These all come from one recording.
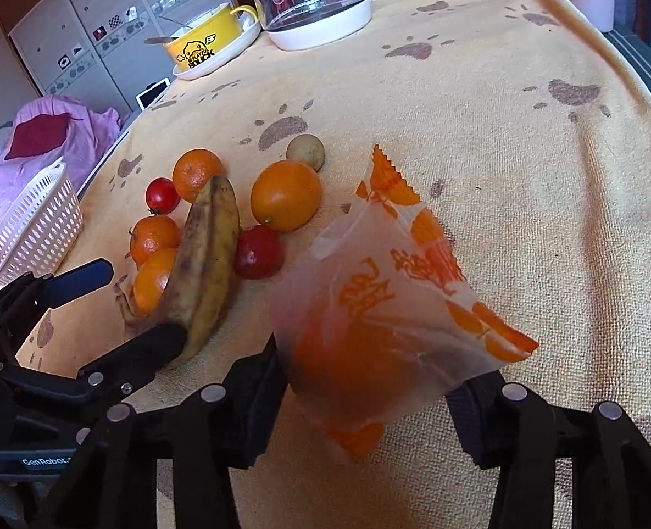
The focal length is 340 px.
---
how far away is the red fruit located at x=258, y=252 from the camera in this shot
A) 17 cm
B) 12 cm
A
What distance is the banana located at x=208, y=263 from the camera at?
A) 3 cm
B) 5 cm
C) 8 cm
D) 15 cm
D
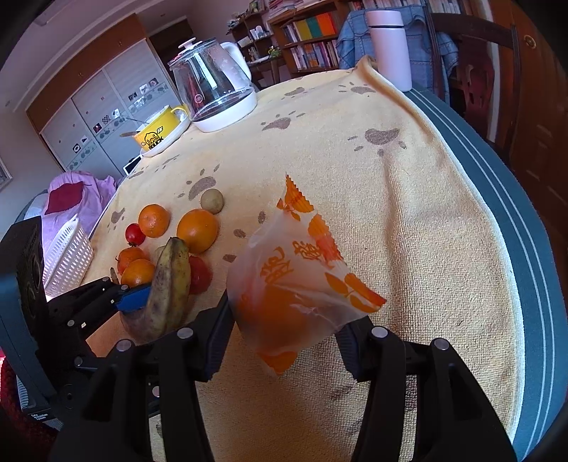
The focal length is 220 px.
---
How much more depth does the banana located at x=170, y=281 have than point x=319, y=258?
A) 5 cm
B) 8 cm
A
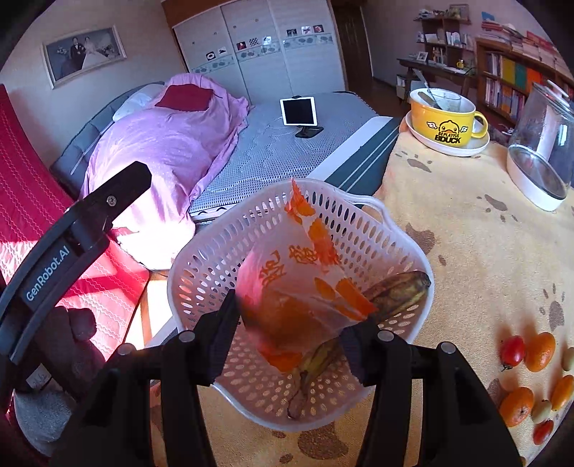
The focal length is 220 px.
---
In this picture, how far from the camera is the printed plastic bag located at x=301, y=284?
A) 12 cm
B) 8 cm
B
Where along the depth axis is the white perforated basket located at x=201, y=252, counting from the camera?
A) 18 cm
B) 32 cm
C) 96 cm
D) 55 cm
A
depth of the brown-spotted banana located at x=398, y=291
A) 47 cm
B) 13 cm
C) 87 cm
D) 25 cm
B
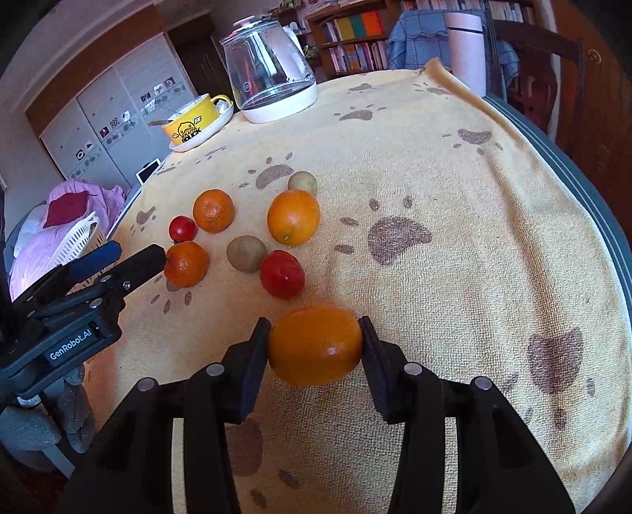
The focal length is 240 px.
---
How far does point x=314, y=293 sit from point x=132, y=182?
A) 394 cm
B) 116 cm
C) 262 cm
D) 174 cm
A
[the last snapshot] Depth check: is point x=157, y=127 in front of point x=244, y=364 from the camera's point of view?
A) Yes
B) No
B
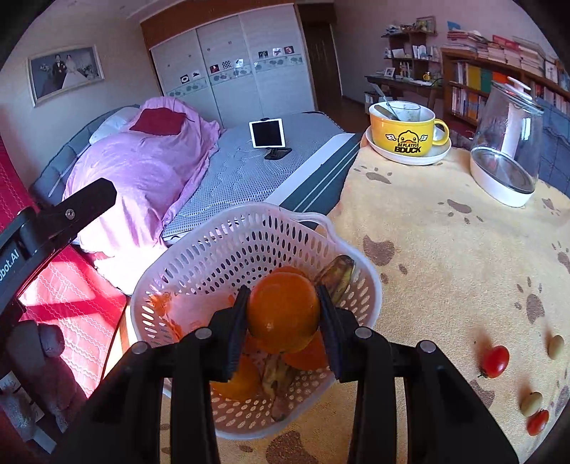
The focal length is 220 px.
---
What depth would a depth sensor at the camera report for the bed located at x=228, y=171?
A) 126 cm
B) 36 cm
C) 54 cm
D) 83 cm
A
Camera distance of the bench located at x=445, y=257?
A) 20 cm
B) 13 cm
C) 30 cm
A
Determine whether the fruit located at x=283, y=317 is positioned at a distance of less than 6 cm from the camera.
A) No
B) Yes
A
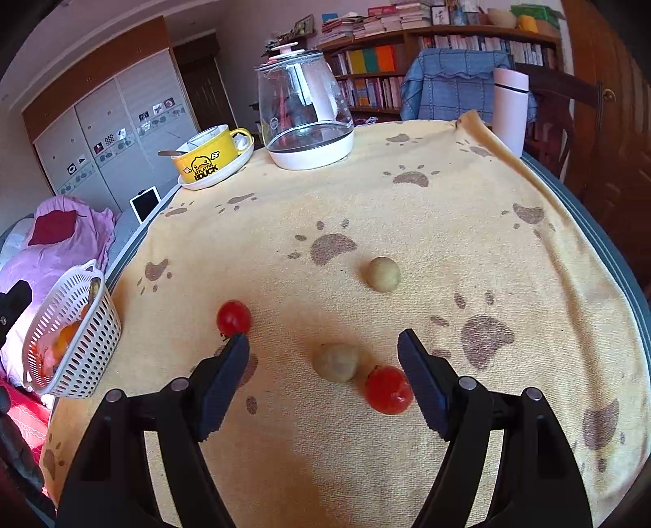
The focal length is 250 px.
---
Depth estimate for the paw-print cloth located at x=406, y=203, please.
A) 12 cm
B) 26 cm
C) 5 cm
B
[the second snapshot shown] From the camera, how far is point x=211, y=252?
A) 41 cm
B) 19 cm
B
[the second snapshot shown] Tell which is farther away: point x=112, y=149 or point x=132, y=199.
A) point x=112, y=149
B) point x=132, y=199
A
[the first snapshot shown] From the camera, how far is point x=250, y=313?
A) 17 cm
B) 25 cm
A
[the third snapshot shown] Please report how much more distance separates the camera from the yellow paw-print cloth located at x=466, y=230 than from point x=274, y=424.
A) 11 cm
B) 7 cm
A
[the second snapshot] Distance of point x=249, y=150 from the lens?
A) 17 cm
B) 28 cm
B
